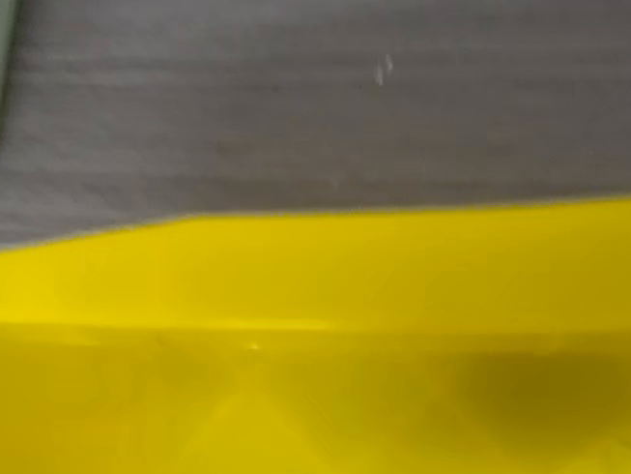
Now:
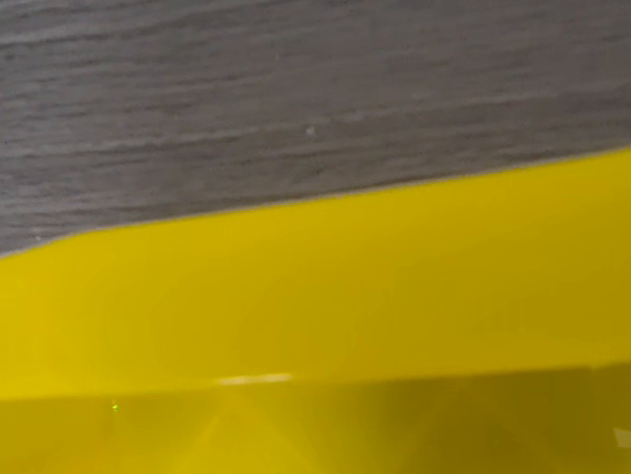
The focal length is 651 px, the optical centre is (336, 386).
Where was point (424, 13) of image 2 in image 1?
[431, 106]
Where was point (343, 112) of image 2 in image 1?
[361, 172]
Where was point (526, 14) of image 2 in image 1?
[506, 119]
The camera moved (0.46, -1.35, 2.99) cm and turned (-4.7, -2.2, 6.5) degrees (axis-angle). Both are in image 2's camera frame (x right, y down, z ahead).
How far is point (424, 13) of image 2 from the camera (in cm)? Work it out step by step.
Same point in image 1: (431, 106)
Lens distortion: small, but non-square pixels can throw off triangulation
Estimated depth ≈ 11.6 cm
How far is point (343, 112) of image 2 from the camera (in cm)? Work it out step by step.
Same point in image 1: (361, 172)
Lens distortion: small, but non-square pixels can throw off triangulation
Estimated depth ≈ 12.3 cm
